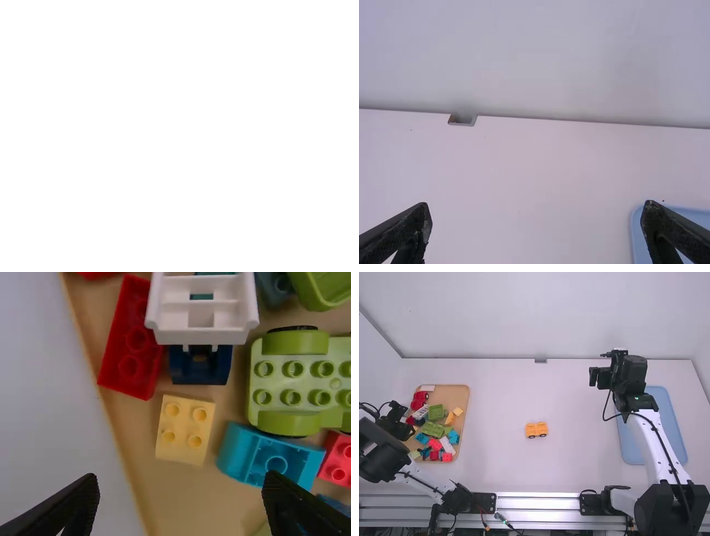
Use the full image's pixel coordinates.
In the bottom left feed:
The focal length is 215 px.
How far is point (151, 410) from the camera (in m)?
0.147
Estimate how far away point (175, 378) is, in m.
0.123
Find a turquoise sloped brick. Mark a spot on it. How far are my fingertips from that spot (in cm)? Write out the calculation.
Where the fingertips would meet: pixel (181, 484), depth: about 9.5 cm
Turquoise sloped brick: pixel (268, 456), depth: about 12.2 cm
Ahead = object depth - fingertip depth = 12.2 - 9.5 = 2.7 cm
Right of the fingertips: about 5.0 cm
Down from the fingertips: about -0.6 cm
Straight-line distance = sqrt(ahead^2 + right^2 + down^2) = sqrt(2.7^2 + 5.0^2 + (-0.6)^2) = 5.7 cm
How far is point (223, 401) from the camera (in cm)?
14.1
